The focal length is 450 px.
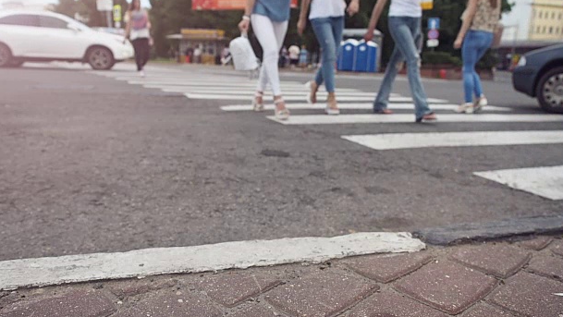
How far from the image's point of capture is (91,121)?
447 cm

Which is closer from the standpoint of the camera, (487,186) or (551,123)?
(487,186)

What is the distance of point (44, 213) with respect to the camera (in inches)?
84.4

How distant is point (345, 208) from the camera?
94.9 inches

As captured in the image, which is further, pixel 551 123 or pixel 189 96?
pixel 189 96

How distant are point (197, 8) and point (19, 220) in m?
42.7

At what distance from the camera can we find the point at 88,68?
14835 millimetres

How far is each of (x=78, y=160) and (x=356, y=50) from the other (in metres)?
24.4

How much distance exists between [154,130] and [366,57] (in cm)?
2319

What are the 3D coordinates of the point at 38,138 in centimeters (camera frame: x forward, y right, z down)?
(366, -197, -17)

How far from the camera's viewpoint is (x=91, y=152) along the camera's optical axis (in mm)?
3279

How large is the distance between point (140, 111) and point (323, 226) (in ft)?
12.3

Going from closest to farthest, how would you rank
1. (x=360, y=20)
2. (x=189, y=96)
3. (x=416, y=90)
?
(x=416, y=90)
(x=189, y=96)
(x=360, y=20)

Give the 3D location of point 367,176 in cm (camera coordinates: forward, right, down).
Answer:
(302, 58, 12)

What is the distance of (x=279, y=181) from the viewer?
9.23 feet

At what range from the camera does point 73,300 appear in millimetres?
1456

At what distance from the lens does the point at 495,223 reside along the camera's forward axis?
2.24 metres

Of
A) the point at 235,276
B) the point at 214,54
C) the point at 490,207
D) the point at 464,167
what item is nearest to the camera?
the point at 235,276

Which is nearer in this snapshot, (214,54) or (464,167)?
(464,167)

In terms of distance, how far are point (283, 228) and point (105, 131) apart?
2.52m

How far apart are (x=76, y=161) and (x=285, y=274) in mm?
1986

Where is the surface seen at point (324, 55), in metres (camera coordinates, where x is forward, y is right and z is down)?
(5.38, 0.52, -1.22)

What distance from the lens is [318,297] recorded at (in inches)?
60.6
